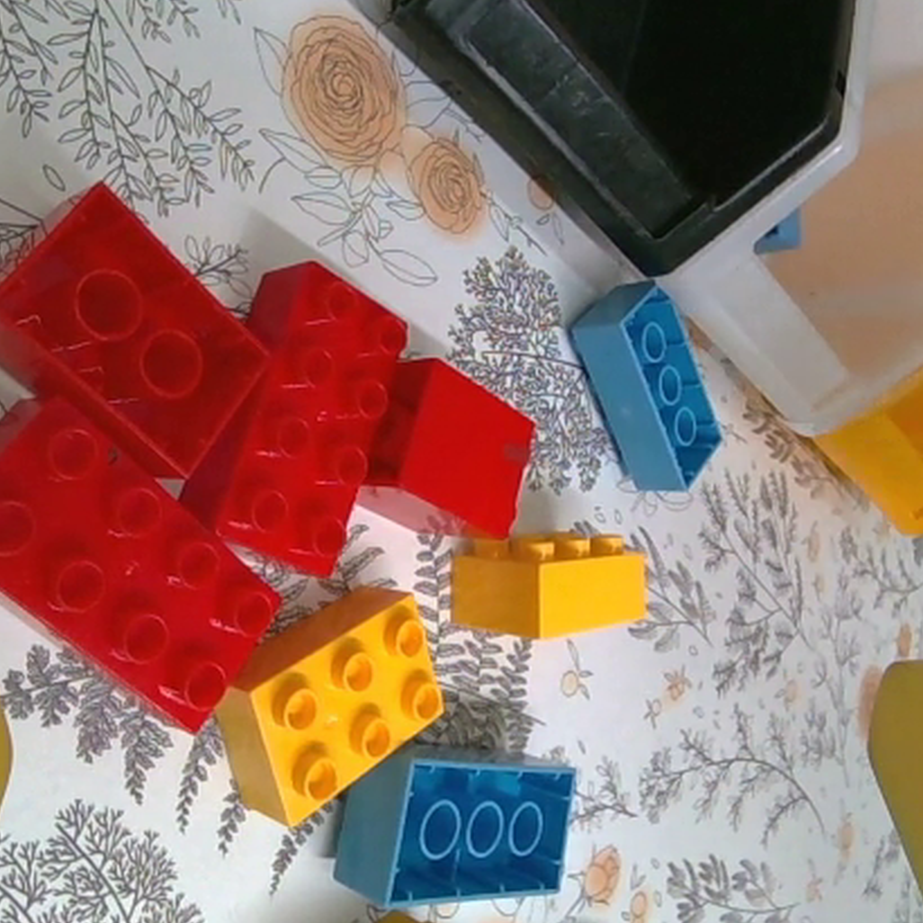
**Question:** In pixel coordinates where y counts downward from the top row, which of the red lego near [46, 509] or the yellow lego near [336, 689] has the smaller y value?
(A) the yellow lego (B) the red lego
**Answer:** (B) the red lego

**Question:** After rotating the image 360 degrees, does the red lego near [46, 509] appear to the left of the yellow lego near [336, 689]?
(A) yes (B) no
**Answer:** (A) yes

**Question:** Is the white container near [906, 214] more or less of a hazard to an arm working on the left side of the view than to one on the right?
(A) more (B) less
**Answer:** (B) less

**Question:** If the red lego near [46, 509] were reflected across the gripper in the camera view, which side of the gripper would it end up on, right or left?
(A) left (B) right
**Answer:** (B) right

